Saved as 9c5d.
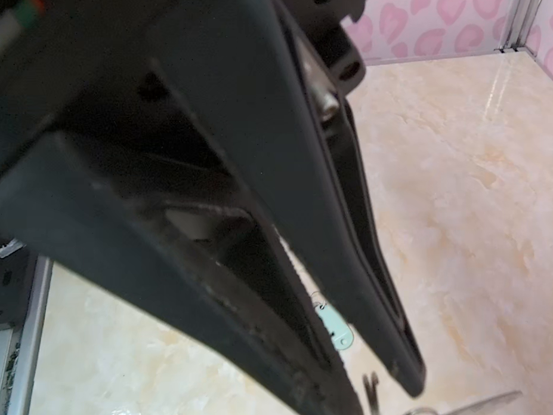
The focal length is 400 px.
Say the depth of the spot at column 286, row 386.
It's 0.081 m away.
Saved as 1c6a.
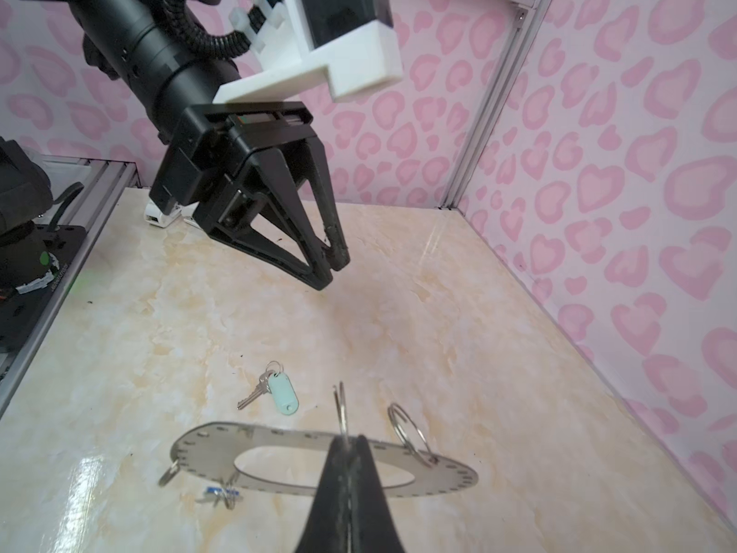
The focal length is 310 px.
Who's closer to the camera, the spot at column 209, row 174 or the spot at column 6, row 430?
Looks like the spot at column 209, row 174.
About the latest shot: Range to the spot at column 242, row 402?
0.315 m from the camera.
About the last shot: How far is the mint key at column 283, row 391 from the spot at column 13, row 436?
About 0.230 m, straight-line.
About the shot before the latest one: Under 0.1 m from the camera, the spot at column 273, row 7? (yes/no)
Yes.
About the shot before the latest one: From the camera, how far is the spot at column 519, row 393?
Close to 0.298 m.
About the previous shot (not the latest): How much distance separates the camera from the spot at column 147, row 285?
About 0.081 m.
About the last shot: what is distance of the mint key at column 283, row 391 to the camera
Looks like 0.335 m.
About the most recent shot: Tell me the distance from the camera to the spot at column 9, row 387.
About 0.266 m.
